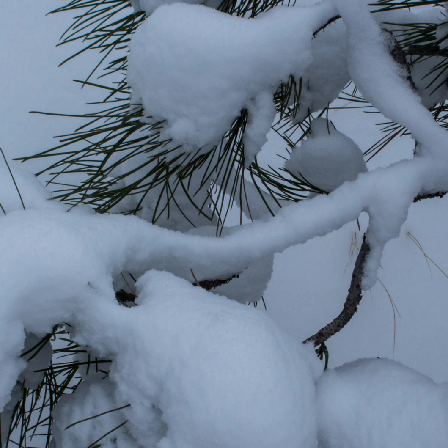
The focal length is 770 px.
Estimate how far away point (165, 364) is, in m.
0.521
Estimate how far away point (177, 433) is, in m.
0.515
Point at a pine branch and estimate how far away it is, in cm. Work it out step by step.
Pixel: (347, 302)
Endpoints: (322, 347), (371, 248)
Size in pixels = sqrt((371 - 322)**2 + (347 - 248)**2) = 110 px
Real size ~ 9.1 cm
Depth = focal length * real size / size in pixels = 770 * 9.1 / 110 = 63.7 cm
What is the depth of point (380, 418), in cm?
58.4
